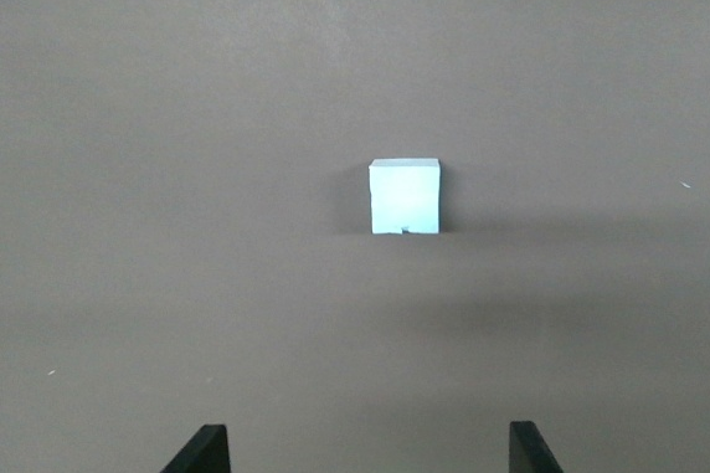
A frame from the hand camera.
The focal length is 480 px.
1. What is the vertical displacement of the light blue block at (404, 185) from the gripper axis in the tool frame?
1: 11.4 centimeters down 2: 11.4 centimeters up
2
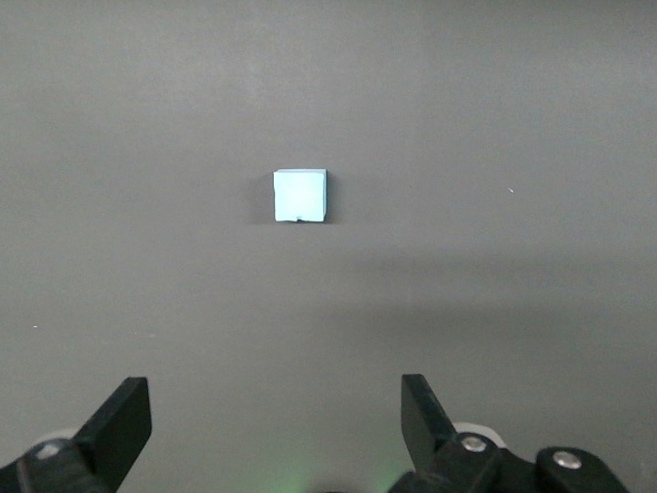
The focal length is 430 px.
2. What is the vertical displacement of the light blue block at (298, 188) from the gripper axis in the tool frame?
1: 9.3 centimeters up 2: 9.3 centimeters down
1
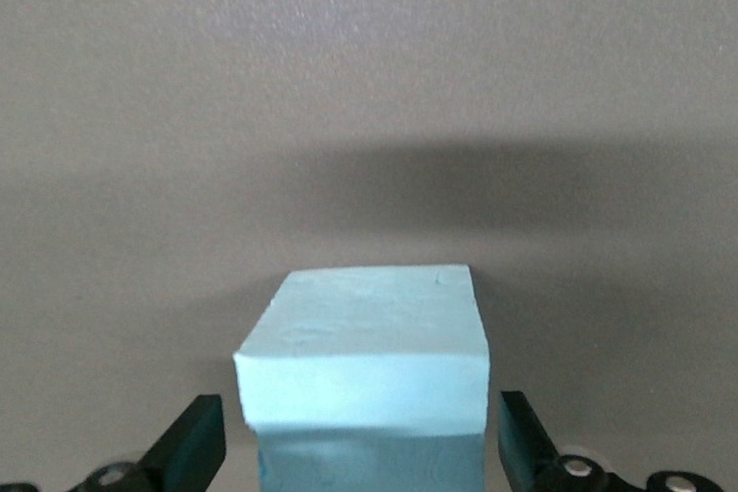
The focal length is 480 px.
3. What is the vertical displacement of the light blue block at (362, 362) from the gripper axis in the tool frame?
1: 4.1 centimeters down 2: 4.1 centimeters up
2
